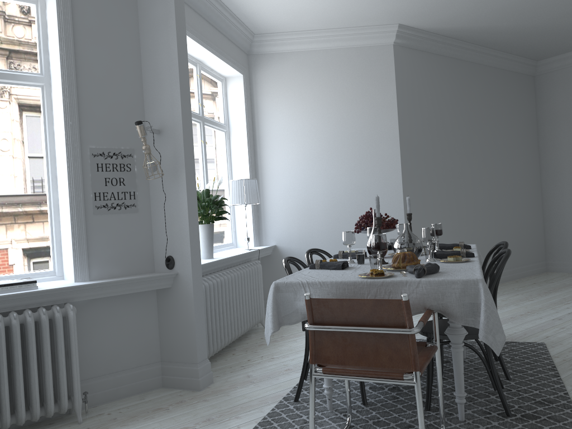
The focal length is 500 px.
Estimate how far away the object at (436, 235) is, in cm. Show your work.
Edges: (436, 223), (438, 249)
Physical size ≈ 19.6 cm
Size in the image = √((438 - 436)² + (249 - 223)²) = 26 px
Depth = focal length · physical size / size in the image = 500 · 19.6 / 26 = 376.9 cm
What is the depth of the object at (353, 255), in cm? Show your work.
Edges: (332, 255), (366, 254)
Physical size ≈ 24.8 cm
Size in the image = √((366 - 332)² + (255 - 254)²) = 34 px
Depth = focal length · physical size / size in the image = 500 · 24.8 / 34 = 364.7 cm
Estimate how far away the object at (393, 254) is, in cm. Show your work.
Edges: (386, 255), (422, 254)
Physical size ≈ 26.0 cm
Size in the image = √((422 - 386)² + (255 - 254)²) = 36 px
Depth = focal length · physical size / size in the image = 500 · 26.0 / 36 = 361.1 cm
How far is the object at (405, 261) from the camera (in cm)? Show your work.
Edges: (391, 261), (420, 260)
Physical size ≈ 16.0 cm
Size in the image = √((420 - 391)² + (261 - 260)²) = 29 px
Depth = focal length · physical size / size in the image = 500 · 16.0 / 29 = 275.9 cm
